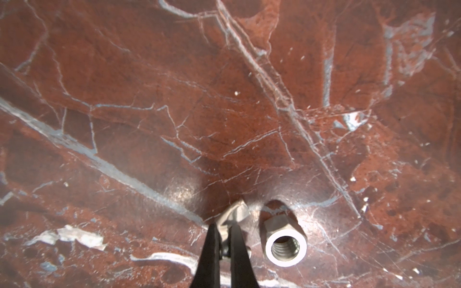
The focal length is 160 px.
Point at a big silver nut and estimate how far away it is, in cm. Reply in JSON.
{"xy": [285, 247], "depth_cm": 10.1}
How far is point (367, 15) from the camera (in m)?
0.079
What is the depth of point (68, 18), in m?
0.082
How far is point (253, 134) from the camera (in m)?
0.092
